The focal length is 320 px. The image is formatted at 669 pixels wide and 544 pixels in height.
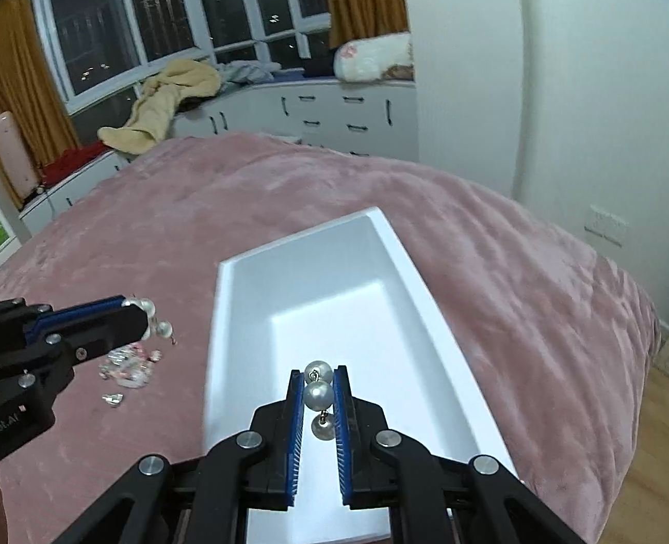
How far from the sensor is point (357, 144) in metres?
1.69

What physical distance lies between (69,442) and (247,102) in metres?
2.21

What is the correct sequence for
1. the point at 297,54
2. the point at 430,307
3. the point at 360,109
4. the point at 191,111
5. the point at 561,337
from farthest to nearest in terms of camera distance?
the point at 297,54 → the point at 191,111 → the point at 360,109 → the point at 561,337 → the point at 430,307

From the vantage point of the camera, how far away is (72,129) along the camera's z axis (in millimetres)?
1435

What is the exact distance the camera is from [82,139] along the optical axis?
158.7cm

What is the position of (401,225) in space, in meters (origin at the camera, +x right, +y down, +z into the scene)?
(0.097, -0.068, 0.449)

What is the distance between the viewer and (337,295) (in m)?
0.39

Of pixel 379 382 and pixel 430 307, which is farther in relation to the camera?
pixel 379 382

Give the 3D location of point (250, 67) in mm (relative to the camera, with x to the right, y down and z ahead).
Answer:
(-563, -1446, 1834)

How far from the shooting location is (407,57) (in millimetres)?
1148

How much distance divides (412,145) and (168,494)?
63.85 inches

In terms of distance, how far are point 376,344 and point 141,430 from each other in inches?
11.39

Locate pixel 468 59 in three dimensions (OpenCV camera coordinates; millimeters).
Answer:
(413, -658, 749)

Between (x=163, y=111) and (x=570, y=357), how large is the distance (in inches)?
84.32

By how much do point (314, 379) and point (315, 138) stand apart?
6.465 ft

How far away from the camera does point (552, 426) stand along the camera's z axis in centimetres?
19.8

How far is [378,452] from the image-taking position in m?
0.07

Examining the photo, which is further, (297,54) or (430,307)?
(297,54)

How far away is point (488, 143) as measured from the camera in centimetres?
89.3

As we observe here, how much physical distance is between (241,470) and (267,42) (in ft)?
10.37

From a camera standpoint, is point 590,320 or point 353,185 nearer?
point 590,320

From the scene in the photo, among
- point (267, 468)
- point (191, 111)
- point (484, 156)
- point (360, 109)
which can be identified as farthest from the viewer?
point (191, 111)

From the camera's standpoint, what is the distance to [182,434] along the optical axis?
0.894ft
